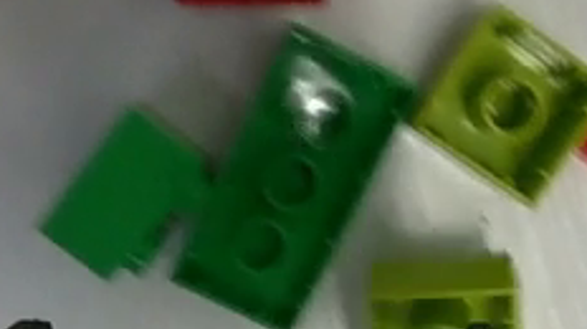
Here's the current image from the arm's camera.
Prompt: which direction does the green brick at (512, 105) need to be dragged to reach the green lego at (327, 110), right or left?
Response: Left

Prompt: Does the green brick at (512, 105) measure under 3 inches across? (Y/N)
Response: Y

Prompt: Does the width of the green lego at (327, 110) fall short of 3 inches? (Y/N)
Response: Y

